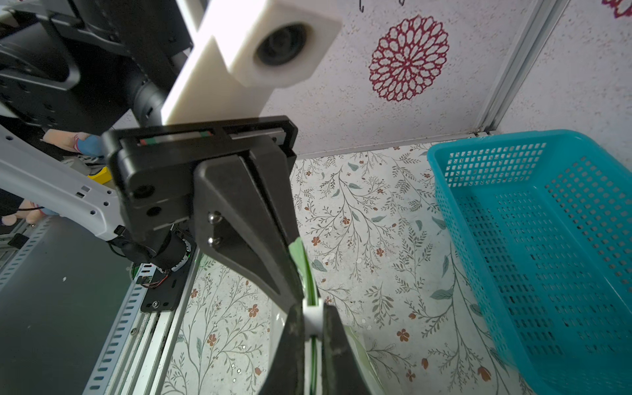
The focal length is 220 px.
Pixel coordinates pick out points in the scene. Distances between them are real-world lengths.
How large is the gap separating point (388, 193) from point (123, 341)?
1.907ft

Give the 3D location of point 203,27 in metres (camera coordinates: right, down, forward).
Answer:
(-0.035, -0.050, 0.071)

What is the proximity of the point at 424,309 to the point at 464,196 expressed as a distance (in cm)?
24.3

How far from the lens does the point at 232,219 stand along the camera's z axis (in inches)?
3.99

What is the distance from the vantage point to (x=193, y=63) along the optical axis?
0.263 ft

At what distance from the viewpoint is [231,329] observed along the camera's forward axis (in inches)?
15.13

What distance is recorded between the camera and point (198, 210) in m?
0.115

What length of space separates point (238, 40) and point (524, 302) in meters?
0.487

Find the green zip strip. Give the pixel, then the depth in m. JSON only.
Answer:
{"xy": [303, 260], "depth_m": 0.103}

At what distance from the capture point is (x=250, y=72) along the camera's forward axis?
69mm

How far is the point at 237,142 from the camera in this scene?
11.4cm

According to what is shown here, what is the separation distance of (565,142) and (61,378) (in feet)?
3.145

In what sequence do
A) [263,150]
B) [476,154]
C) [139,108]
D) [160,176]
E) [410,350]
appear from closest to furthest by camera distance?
[160,176] → [263,150] → [139,108] → [410,350] → [476,154]

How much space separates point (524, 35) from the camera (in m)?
0.454

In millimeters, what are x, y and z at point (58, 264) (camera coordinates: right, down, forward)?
(-605, 156, 523)

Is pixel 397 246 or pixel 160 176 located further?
pixel 397 246

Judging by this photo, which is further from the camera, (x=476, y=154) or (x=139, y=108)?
(x=476, y=154)

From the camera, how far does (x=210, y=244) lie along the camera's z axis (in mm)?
126
